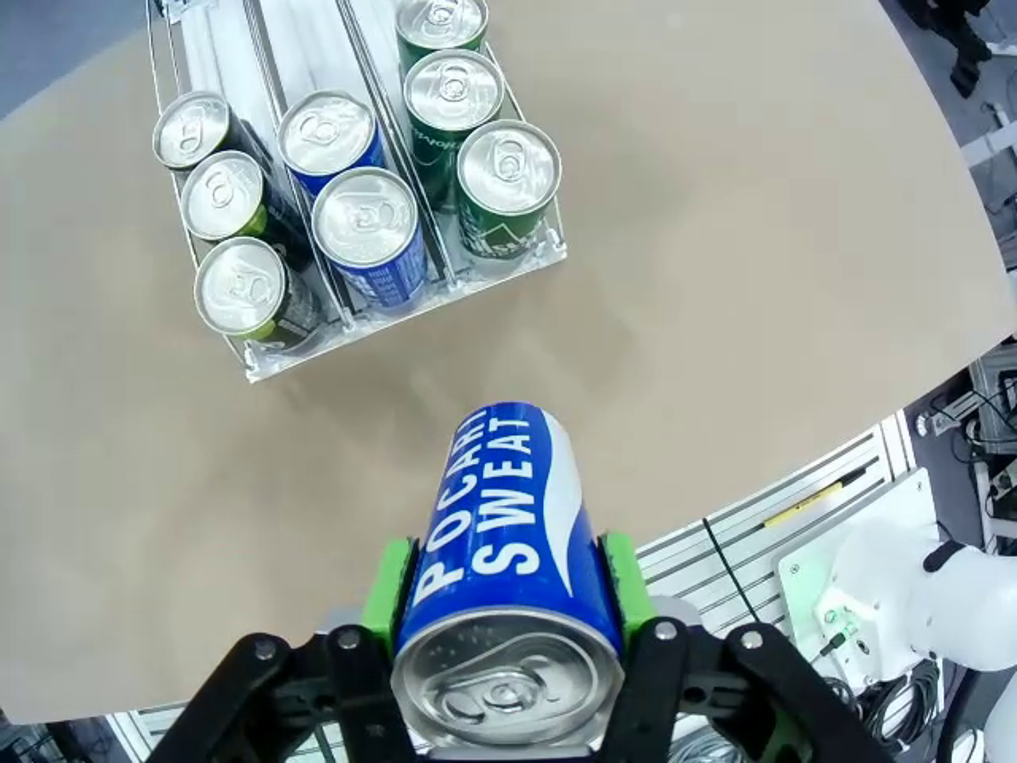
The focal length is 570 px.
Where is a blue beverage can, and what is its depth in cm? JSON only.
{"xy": [510, 636], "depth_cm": 10.0}
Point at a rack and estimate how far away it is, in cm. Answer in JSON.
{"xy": [262, 54], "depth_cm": 39.4}
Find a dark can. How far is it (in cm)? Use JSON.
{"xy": [228, 197], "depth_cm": 27.0}
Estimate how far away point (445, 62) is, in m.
0.269
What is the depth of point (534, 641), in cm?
10.0
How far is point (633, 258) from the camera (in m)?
0.420
